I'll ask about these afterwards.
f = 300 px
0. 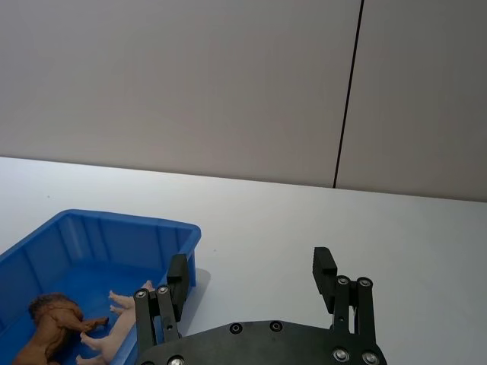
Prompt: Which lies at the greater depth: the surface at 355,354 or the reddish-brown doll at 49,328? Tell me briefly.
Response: Probably the reddish-brown doll at 49,328.

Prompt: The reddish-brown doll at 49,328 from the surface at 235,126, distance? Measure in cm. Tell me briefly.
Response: Roughly 40.2 cm in a straight line.

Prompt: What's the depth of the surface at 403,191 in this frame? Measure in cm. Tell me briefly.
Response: The surface at 403,191 sits about 54.7 cm away.

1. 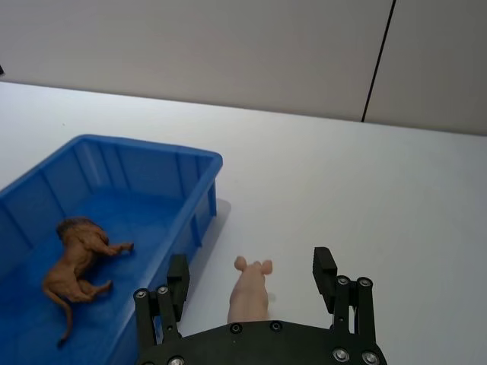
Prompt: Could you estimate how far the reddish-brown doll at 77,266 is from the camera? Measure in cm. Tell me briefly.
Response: Maybe 25.8 cm.

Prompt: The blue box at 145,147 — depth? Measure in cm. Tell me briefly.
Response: Around 32.9 cm.

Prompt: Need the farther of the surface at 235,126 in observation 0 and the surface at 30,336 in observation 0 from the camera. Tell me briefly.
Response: It's the surface at 235,126 in observation 0.

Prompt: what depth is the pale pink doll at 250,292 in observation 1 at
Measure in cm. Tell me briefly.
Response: The pale pink doll at 250,292 in observation 1 sits about 21.9 cm away.

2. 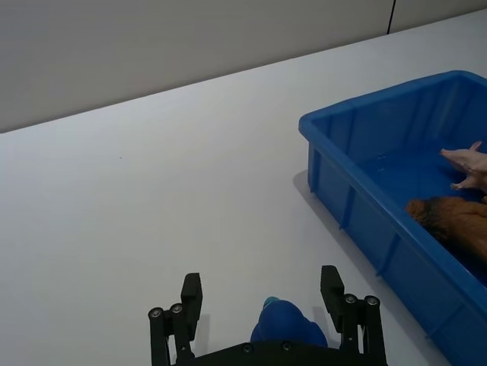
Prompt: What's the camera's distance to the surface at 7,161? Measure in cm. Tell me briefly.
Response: Depth: 32.7 cm.

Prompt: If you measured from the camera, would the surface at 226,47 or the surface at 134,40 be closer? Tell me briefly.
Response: The surface at 134,40 is in front.

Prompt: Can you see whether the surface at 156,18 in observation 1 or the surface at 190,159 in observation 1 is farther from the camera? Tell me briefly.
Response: The surface at 156,18 in observation 1 is the farther one.

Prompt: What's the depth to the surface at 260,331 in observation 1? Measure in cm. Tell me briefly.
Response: That's 10.8 cm.

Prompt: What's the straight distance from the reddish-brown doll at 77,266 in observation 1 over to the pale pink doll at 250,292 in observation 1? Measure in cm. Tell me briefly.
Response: Just about 15.5 cm.

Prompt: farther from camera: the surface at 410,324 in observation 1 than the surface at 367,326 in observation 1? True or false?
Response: True.

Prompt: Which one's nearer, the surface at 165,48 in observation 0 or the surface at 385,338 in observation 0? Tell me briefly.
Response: I'd say the surface at 385,338 in observation 0.

